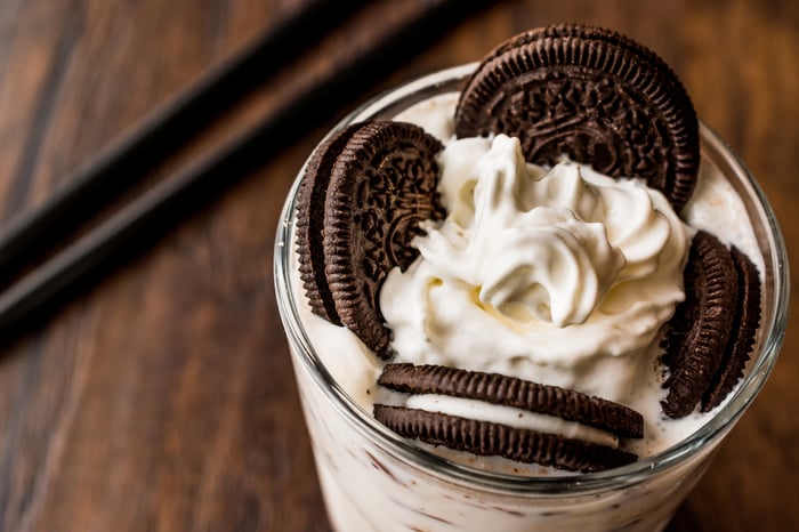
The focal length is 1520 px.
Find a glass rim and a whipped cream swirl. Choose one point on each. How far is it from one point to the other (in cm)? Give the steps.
Glass rim: pixel (543, 483), depth ≈ 24.4 cm
Whipped cream swirl: pixel (540, 272), depth ≈ 26.0 cm
Gap in the image plane ≈ 3.4 cm
Depth gap = 26.0 - 24.4 = 1.6 cm
Straight-line distance = √(gap in the image plane² + depth gap²) = √(3.4² + 1.6²) = 3.8 cm
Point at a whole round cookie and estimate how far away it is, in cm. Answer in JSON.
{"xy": [588, 106], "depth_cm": 28.5}
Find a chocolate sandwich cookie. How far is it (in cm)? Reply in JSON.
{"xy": [505, 433], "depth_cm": 24.1}
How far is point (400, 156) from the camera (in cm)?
28.0
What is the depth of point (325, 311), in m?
0.267
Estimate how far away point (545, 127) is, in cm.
29.1
